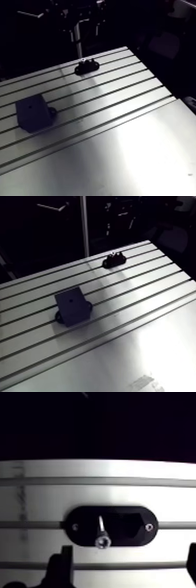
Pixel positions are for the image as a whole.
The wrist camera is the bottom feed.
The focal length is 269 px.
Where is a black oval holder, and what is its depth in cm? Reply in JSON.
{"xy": [129, 522], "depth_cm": 28.5}
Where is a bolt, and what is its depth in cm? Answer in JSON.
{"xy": [101, 532], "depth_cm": 25.7}
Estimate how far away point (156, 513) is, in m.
0.301
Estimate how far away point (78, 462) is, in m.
0.290
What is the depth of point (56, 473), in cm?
29.1
